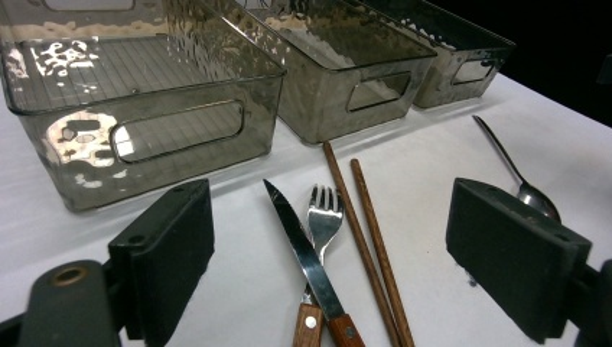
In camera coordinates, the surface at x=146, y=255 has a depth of 6.1 centimetres.
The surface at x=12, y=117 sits 24.5 centimetres from the camera.
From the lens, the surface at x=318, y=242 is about 20.4 centimetres away.
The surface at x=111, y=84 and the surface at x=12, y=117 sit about 8.1 centimetres from each other.
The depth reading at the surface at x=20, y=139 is 23.1 centimetres.
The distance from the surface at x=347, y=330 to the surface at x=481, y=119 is 34.3 centimetres.
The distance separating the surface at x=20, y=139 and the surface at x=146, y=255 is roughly 25.1 centimetres.
